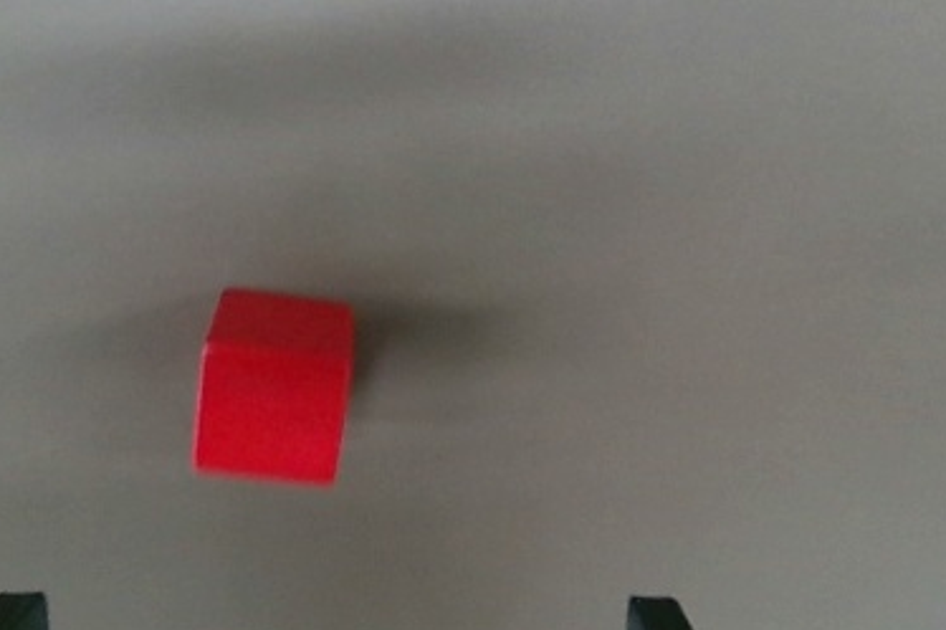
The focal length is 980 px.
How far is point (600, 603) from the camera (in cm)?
42.0
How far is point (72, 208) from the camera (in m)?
0.35
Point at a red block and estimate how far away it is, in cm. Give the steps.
Position in the image: (279, 352)
Edge pixels: (265, 476), (283, 297)
Span in the image = √((283 − 265)² + (476 − 297)²) = 180 px
Physical span ≈ 6.4 cm
Depth = focal length × physical span ÷ span in the image = 980 × 6.4 ÷ 180 = 34.8 cm
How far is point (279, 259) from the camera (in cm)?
36.3
